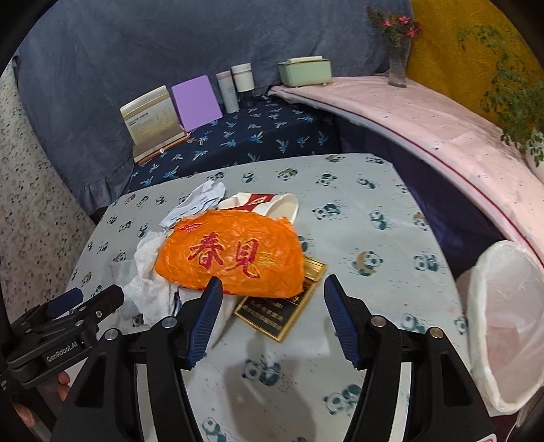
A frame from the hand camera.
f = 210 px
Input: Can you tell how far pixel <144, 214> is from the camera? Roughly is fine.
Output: 37 cm
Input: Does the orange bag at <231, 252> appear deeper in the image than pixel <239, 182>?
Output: no
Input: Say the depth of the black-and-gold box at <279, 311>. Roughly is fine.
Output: 19 cm
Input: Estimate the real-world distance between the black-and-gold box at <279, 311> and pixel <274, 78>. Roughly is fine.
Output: 94 cm
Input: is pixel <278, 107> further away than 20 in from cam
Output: yes
